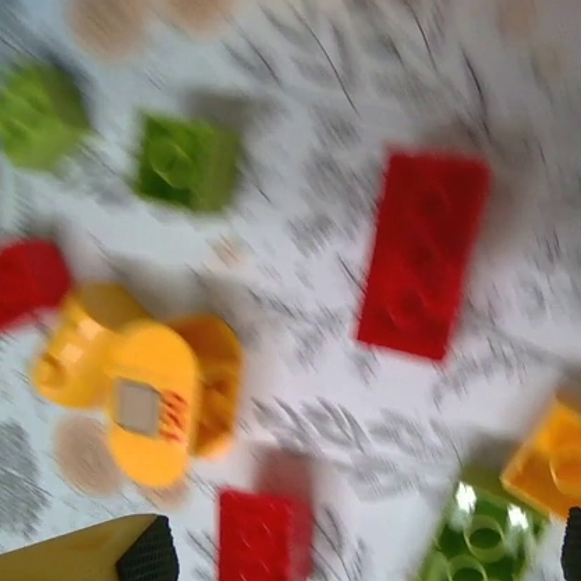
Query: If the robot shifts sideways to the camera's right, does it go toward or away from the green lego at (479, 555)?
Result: Toward
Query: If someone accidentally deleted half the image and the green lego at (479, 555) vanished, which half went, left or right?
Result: Right
